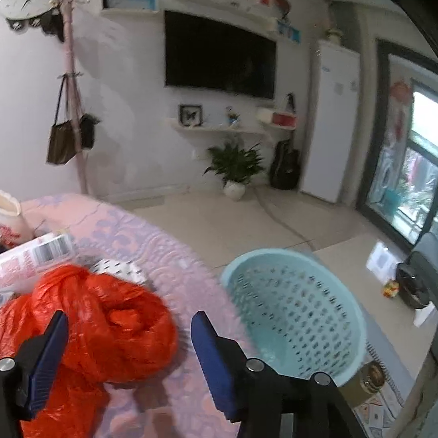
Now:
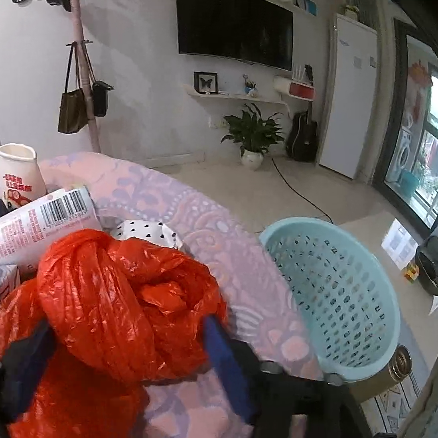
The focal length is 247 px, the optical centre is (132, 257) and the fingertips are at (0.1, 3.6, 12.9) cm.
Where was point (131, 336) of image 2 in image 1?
[101, 346]
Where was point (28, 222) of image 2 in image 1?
[23, 261]
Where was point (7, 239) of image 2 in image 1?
[7, 273]
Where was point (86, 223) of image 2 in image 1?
[69, 262]
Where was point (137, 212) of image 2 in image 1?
[113, 251]
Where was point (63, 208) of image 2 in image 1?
[51, 251]
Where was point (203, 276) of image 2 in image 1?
[158, 304]
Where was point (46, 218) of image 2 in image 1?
[38, 258]
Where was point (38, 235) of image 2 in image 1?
[31, 271]
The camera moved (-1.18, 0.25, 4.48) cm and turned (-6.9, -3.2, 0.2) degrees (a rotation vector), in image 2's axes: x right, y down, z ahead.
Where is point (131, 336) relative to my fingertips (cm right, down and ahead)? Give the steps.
In image 1: (101, 346)
Lens distortion: too large to triangulate
Depth ~ 10.0 cm
Right of the camera = (x - centre x) * depth / focal length = (131 - 132) * 10.0 / 247 = 0.0 cm
Down from the camera = (y - centre y) * depth / focal length = (336 - 257) * 10.0 / 247 = 3.2 cm
From the fingertips = (right, down, depth) - fingertips = (0.0, 3.2, 10.0) - (0.1, 3.6, 12.9) = (-0.1, -0.4, -2.9) cm
Between the fingers? maybe
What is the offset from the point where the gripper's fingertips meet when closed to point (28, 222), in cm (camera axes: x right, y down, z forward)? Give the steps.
In image 1: (23, 261)
Lens distortion: too large to triangulate
Depth ~ 15.3 cm
Right of the camera ~ -6.9 cm
Down from the camera ~ -2.3 cm
From the fingertips = (right, down, depth) - fingertips = (-6.9, -2.3, 15.3) - (0.1, 3.6, 12.9) = (-7.0, -5.9, 2.4) cm
Between the fingers? no
